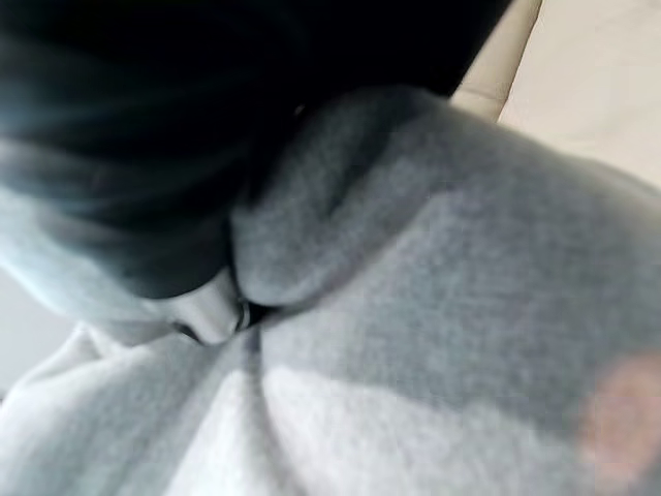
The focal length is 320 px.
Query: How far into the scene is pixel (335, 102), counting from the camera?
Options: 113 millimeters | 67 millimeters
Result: 67 millimeters
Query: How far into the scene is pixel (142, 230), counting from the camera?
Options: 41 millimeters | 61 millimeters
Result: 61 millimeters
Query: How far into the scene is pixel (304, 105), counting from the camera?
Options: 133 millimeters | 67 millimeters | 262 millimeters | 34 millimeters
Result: 67 millimeters
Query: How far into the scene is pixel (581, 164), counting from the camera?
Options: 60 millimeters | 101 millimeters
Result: 60 millimeters
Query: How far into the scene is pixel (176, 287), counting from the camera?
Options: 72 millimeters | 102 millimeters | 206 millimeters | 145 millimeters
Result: 72 millimeters
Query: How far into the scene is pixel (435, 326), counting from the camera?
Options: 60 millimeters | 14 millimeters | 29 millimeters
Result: 60 millimeters
